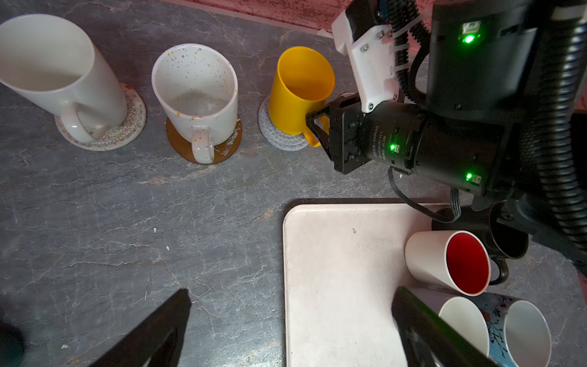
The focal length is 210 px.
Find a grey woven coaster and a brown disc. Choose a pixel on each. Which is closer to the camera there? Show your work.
Grey woven coaster: pixel (276, 137), depth ≈ 35.1 cm
Brown disc: pixel (225, 149), depth ≈ 31.9 cm
Comparison: 31.9 < 35.1
Closer to the camera: brown disc
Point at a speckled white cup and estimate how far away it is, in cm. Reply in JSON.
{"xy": [195, 89], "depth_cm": 30.2}
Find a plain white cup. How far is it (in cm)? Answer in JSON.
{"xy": [48, 64], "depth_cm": 23.2}
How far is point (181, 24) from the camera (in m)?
0.359
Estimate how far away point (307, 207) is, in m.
0.333
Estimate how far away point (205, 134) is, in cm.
23.2
